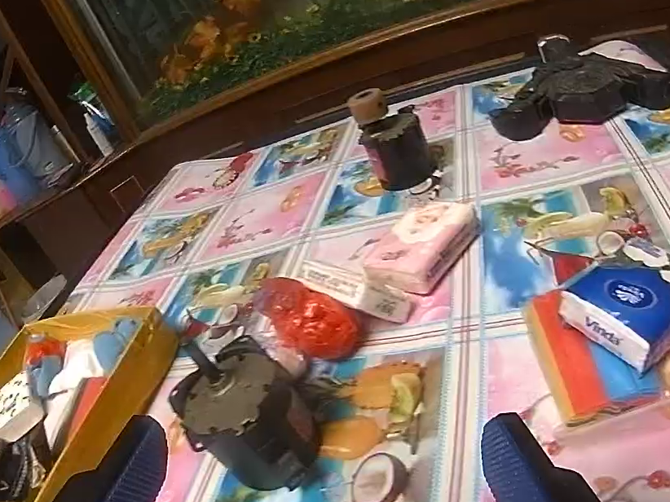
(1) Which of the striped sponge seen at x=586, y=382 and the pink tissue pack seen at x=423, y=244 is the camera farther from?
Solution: The pink tissue pack.
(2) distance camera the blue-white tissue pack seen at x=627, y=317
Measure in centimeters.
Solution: Roughly 21.0 cm.
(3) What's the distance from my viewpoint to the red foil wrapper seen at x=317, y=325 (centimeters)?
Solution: Roughly 31.5 cm.
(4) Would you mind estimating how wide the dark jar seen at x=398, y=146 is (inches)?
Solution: Roughly 2.2 in.
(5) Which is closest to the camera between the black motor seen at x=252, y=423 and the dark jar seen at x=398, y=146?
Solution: The black motor.
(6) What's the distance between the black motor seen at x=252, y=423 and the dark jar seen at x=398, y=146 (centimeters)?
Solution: Roughly 30.0 cm.
